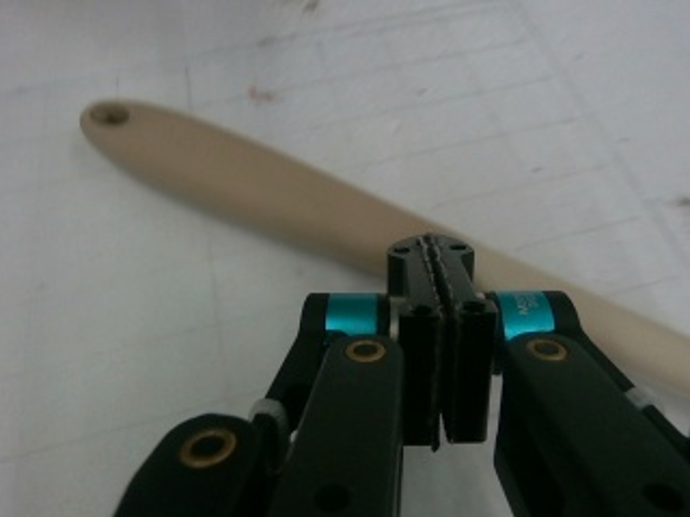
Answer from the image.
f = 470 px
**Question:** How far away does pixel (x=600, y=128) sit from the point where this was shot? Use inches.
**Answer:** 5.6 inches

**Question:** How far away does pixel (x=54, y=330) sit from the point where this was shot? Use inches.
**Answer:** 4.9 inches

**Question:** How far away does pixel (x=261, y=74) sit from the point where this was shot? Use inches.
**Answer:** 6.4 inches

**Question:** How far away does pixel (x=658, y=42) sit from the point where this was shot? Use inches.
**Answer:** 6.2 inches

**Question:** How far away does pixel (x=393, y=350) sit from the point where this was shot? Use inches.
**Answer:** 2.6 inches

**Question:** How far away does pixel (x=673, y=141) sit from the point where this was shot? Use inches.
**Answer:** 5.4 inches

